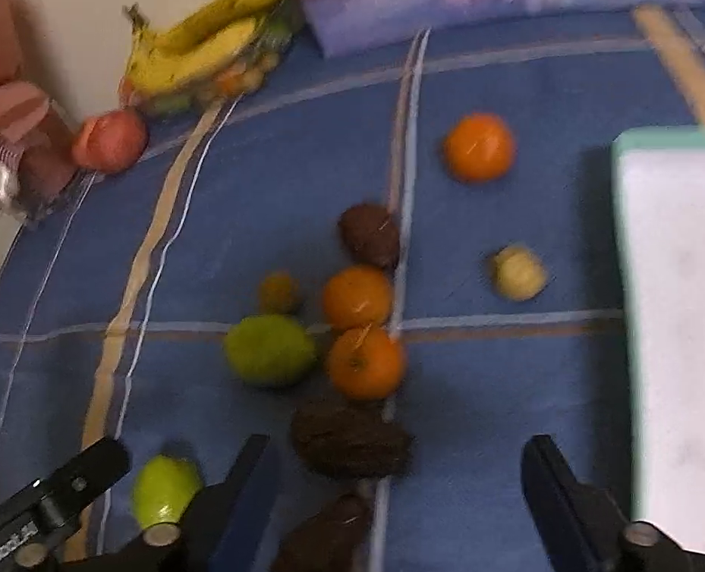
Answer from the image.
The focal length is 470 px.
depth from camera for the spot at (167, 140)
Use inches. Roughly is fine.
19 inches
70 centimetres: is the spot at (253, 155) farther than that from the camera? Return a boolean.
False
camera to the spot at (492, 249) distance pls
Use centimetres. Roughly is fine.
24 centimetres
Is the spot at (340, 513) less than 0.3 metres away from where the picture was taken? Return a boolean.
True
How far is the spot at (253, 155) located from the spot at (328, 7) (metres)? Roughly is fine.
0.16 metres
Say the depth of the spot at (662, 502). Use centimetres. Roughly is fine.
14 centimetres
